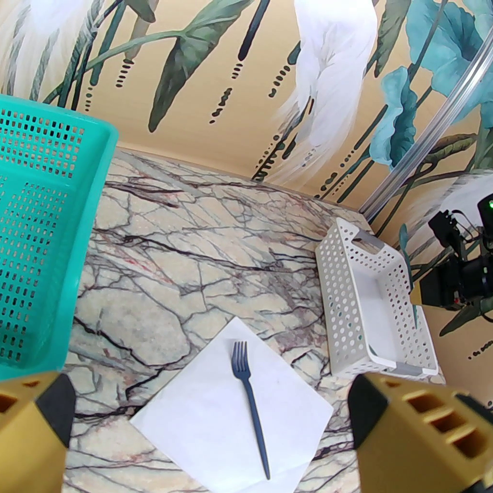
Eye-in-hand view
To centre the teal basket near 19,170 by extending the frame, which side should I extend, left or right?
=> left
Would a gripper nudging the teal basket near 19,170 straight to the image's closest side edge push it left or right?
=> left
